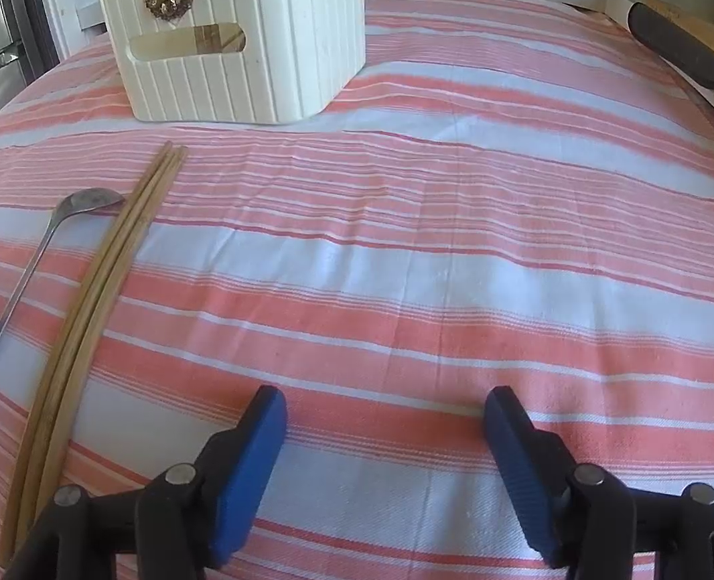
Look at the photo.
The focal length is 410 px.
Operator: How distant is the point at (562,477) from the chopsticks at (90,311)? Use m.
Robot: Around 0.174 m
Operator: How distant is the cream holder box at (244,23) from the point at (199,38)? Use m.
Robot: Around 0.035 m
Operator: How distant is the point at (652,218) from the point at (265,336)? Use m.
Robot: Around 0.188 m
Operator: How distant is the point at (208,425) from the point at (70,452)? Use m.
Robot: Around 0.056 m
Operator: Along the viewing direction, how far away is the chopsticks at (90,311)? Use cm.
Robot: Around 14.6 cm
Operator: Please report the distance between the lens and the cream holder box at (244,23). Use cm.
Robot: Around 17.8 cm
